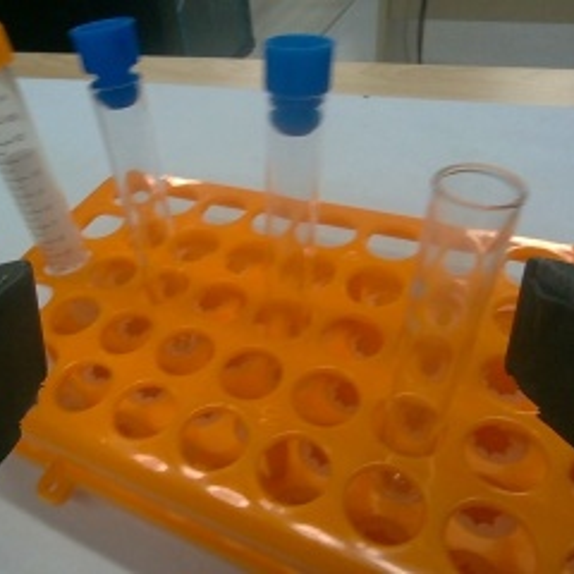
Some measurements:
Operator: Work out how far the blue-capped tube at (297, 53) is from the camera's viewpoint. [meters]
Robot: 0.113 meters.
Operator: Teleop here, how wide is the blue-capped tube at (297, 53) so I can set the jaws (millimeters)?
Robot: 13 millimeters.
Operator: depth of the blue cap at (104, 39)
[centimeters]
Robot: 13.1 centimeters.
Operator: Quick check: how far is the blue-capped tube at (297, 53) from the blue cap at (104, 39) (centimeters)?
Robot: 5.2 centimeters.
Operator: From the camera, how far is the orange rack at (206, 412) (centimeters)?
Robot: 14.1 centimeters.
